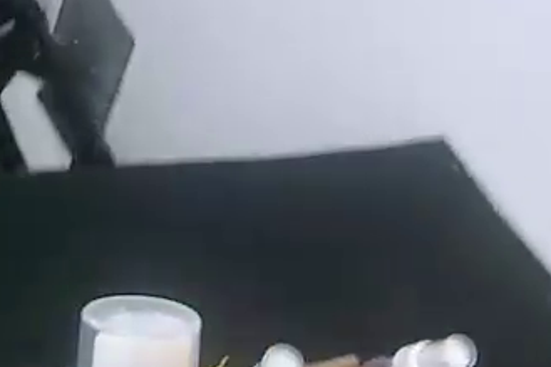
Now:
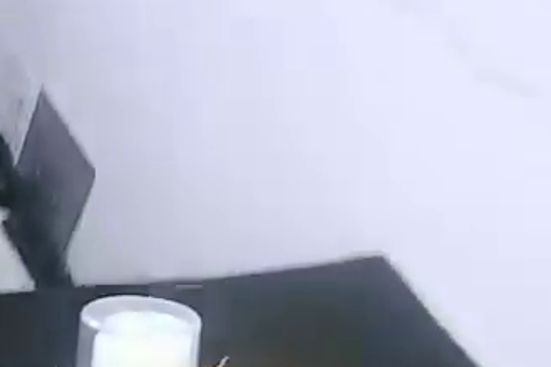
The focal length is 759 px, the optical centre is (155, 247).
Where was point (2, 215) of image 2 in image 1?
[38, 85]
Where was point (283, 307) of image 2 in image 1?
[334, 194]
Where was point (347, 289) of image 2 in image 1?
[403, 175]
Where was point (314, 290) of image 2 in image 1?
[367, 176]
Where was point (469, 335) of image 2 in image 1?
[532, 228]
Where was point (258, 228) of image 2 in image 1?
[308, 107]
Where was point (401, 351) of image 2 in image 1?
[457, 243]
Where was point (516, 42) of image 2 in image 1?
out of view
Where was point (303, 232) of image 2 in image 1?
[357, 112]
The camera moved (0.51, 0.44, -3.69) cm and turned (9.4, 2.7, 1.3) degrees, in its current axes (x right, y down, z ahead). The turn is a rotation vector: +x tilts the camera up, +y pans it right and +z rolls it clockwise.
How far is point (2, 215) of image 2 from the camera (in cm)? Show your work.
Match in image 1: (38, 85)
Lens distortion: small
Corrected for the turn = (38, 85) rotated by (-9.4, -2.7, -1.3) degrees = (2, 214)
Shift in y = 214 - 215 = -1 px, too small to triangulate
Depth ≈ 162.2 cm
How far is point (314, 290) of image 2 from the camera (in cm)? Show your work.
Match in image 1: (367, 176)
Lens distortion: small
Corrected for the turn = (367, 176) rotated by (-9.4, -2.7, -1.3) degrees = (328, 297)
Shift in x = 328 - 314 = 14 px
Pixels from centre = 328 - 155 = 173 px
Depth = (focal length × move right - pixels from centre × move ahead) / shift = (759 × 0.51 - 173 × (-3.69)) / 14 = (387.09 - (-638.37)) / 14 = 1025.46 / 14 = 73.2 cm
